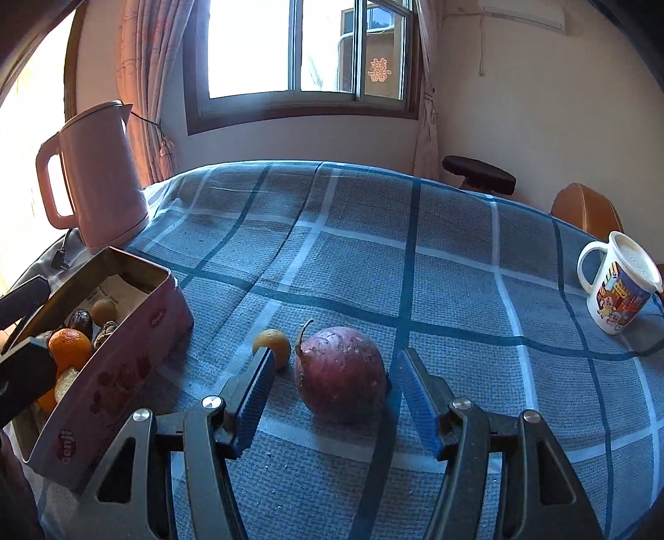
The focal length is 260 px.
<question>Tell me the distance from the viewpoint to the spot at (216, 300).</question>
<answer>20.4 cm.</answer>
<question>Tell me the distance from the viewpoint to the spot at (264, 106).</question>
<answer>100.9 cm.</answer>
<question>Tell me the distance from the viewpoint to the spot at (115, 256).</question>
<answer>19.8 cm.</answer>
